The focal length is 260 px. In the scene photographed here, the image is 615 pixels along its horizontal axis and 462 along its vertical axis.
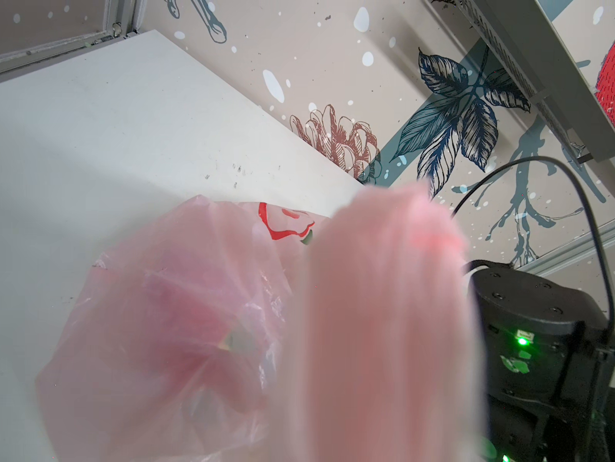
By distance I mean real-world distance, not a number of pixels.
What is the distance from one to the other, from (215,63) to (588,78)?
756mm

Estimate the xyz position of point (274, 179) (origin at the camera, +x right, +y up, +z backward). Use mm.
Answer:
(-57, 83, -452)

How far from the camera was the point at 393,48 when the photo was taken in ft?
1.613

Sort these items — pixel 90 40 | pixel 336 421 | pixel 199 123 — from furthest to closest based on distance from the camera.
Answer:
pixel 90 40, pixel 199 123, pixel 336 421

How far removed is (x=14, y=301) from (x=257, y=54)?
0.507 m

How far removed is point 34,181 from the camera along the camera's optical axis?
0.240 metres

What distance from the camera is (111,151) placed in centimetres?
30.1

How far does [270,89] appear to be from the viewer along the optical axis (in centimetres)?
55.3

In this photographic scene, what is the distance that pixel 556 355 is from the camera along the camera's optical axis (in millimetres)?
132

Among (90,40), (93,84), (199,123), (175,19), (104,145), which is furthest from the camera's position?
(175,19)

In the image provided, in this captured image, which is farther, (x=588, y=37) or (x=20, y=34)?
(x=588, y=37)

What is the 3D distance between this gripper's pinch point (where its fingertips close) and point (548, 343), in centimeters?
12.8

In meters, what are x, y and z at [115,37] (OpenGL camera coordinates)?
(-0.345, 0.327, -0.475)

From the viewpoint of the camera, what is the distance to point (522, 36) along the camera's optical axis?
326mm

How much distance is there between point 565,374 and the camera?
13.4 cm

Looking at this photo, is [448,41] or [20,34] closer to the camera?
[20,34]

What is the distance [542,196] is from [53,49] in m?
1.060

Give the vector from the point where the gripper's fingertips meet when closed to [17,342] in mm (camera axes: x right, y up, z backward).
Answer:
(-198, -21, -87)

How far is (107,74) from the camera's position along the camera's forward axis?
0.359 metres

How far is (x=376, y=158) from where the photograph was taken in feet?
2.100

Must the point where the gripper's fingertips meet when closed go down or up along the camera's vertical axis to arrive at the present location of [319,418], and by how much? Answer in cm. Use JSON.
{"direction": "down", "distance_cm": 4.7}

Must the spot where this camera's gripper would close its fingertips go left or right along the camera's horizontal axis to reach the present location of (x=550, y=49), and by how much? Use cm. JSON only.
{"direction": "right", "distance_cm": 32.2}

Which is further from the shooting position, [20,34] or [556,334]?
[20,34]

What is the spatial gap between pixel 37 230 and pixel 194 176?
16.3cm

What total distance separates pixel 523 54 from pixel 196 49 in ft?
1.831

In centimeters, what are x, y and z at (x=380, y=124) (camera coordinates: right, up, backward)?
(17.0, 23.0, -58.8)

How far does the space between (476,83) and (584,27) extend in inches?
7.18
